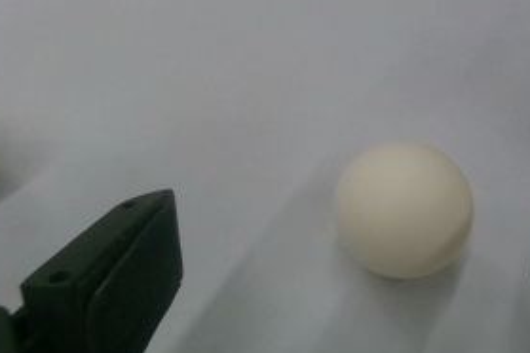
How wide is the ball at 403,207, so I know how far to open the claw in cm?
About 4 centimetres.
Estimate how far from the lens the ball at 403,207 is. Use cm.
About 11 centimetres.
